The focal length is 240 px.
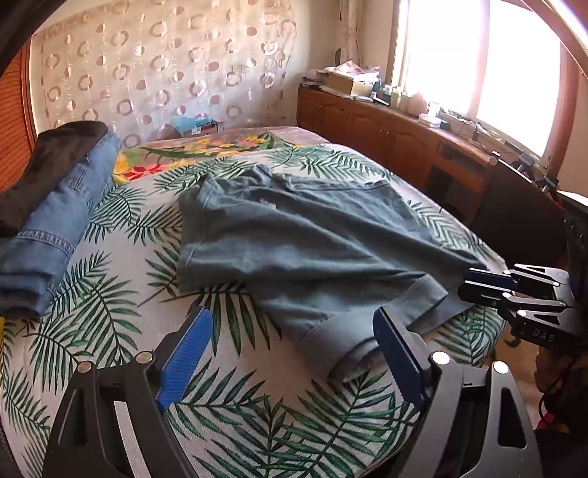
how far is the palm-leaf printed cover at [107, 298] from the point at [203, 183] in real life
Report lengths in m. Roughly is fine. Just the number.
0.19
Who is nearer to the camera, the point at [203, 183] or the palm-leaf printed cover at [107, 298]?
palm-leaf printed cover at [107, 298]
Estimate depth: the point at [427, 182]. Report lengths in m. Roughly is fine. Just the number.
1.23
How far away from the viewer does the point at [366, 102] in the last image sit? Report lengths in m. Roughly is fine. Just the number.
1.46
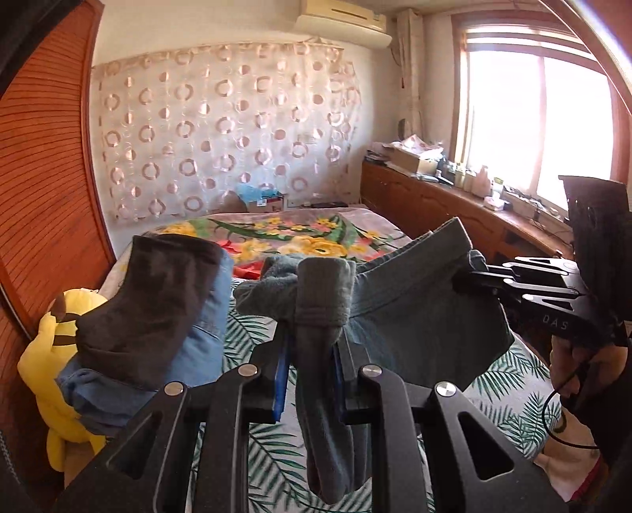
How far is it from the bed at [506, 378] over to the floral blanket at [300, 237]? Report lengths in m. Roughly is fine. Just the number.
1.07
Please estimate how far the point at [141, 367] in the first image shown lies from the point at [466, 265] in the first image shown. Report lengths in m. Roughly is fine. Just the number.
0.28
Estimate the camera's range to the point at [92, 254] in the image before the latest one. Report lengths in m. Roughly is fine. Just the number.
0.21
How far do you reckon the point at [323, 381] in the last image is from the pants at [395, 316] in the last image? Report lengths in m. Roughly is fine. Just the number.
0.08
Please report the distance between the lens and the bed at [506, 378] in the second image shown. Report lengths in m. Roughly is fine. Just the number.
0.26
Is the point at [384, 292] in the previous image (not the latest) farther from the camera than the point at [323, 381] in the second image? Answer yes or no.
Yes.
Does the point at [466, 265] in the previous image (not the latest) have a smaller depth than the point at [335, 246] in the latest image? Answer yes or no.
Yes.
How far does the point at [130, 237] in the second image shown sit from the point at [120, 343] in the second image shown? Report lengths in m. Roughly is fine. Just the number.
2.09
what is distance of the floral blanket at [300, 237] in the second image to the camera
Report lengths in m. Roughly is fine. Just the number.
1.22
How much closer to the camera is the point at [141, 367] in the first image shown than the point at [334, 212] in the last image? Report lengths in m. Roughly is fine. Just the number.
1.45
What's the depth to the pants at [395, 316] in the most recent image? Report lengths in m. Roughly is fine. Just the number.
0.15
